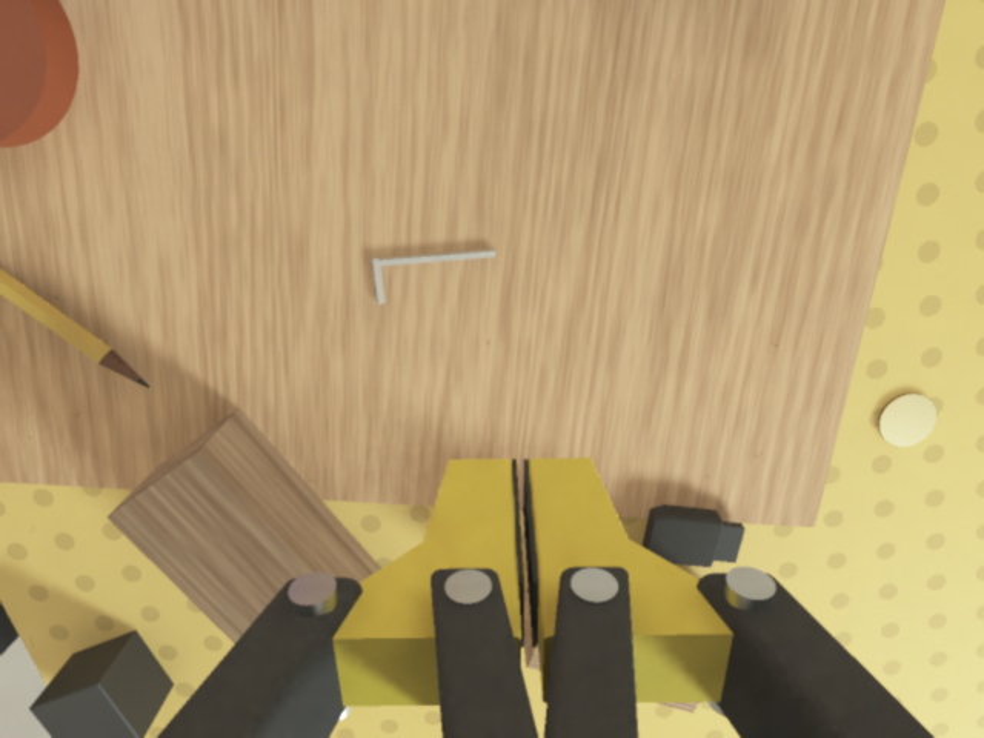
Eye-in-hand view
* **the plug lateral side vs the fingertips:** Right
* **the coin lateral side vs the fingertips:** Right
* **the pencil lateral side vs the fingertips:** Left
* **the cube seen at column 105, row 692 lateral side vs the fingertips:** Left
* **the hex key lateral side vs the fingertips:** Left
* **the block seen at column 236, row 525 lateral side vs the fingertips:** Left
